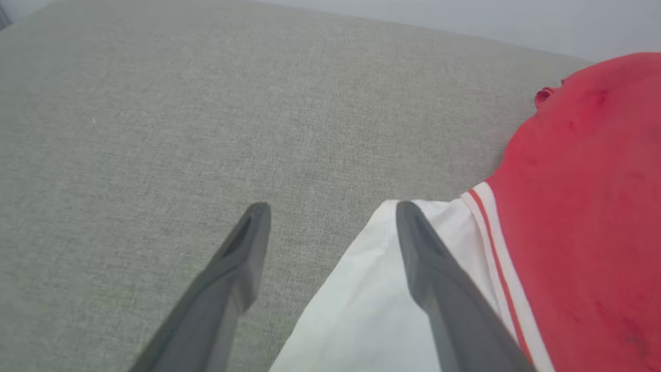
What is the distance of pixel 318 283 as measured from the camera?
0.532 feet

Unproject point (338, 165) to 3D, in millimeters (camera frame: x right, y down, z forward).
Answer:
(5, -13, 208)

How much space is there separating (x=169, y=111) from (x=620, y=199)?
0.287m

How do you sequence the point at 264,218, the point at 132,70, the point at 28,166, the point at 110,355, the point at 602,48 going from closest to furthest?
the point at 264,218, the point at 110,355, the point at 28,166, the point at 132,70, the point at 602,48

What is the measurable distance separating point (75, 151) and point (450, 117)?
25.8 centimetres

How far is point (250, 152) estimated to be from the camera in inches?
8.26

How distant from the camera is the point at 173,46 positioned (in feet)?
0.944

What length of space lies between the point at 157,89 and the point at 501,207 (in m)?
0.252

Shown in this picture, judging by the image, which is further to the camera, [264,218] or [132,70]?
[132,70]

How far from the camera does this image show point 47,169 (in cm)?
19.3

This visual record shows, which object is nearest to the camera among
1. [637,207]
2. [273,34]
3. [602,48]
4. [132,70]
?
[637,207]

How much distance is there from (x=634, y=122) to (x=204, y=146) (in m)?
0.269

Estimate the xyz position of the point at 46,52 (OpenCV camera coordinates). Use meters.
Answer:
(-0.244, -0.115, 0.275)

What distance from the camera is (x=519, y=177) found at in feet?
0.621

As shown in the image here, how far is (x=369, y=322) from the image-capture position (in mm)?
150

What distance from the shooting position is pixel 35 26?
0.308 metres

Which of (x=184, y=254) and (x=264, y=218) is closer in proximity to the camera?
(x=264, y=218)

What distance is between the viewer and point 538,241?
170 mm

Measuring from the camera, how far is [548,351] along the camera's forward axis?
5.65 inches

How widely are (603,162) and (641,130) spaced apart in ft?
0.109

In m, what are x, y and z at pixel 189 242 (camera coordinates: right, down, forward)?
(-0.074, 0.029, 0.170)

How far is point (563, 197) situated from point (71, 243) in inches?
10.58

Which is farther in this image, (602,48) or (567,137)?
(602,48)
